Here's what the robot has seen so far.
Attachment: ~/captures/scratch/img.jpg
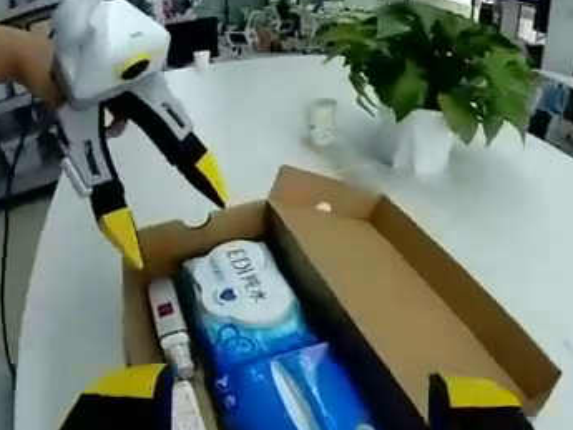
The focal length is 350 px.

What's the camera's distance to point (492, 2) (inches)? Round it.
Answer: 178 inches
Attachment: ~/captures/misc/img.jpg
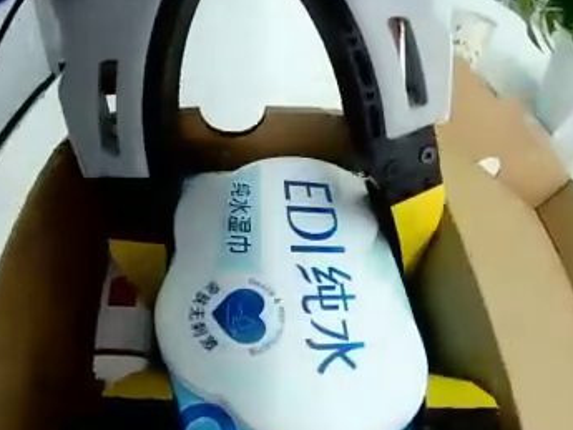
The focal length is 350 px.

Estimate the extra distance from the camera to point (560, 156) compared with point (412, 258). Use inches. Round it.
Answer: 7 inches
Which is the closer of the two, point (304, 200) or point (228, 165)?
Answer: point (304, 200)
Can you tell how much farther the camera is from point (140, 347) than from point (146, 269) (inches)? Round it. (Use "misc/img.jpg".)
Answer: 1 inch
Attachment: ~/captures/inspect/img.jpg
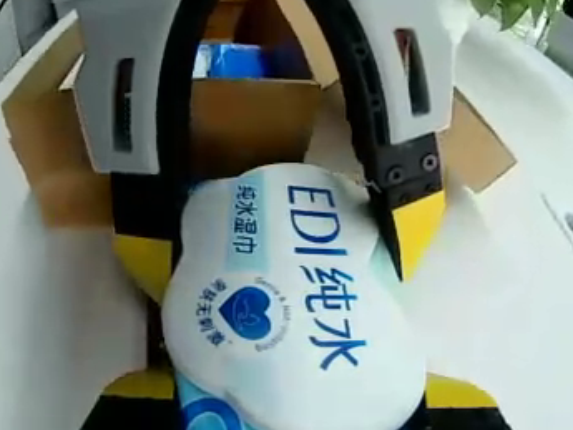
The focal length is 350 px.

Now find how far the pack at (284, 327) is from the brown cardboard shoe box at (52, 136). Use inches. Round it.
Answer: 5 inches
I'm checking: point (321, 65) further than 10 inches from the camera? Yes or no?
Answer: no
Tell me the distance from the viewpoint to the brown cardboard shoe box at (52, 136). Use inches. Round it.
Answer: 5 inches
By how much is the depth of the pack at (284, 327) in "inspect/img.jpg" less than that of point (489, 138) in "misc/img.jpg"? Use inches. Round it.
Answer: 3 inches
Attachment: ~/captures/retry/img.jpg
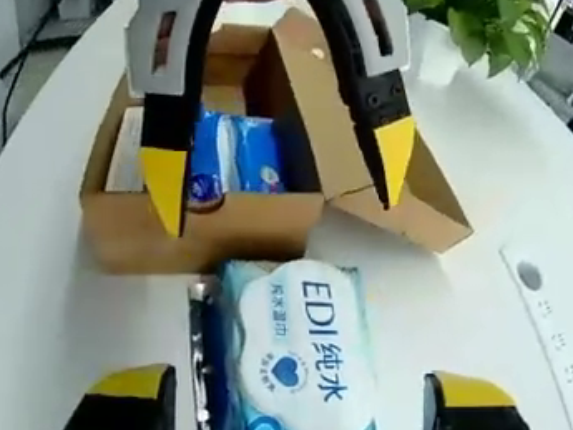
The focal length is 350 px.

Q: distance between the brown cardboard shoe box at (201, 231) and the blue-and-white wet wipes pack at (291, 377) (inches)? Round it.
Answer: 4 inches
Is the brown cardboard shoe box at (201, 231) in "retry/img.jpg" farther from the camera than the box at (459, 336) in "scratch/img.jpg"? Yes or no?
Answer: no
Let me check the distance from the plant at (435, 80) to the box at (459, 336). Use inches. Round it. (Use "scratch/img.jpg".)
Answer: 15 inches
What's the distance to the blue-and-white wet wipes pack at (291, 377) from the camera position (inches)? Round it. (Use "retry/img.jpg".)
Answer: 6 inches
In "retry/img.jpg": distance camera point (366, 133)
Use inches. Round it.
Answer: 6 inches
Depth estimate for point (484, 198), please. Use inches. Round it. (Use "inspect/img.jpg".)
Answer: 10 inches
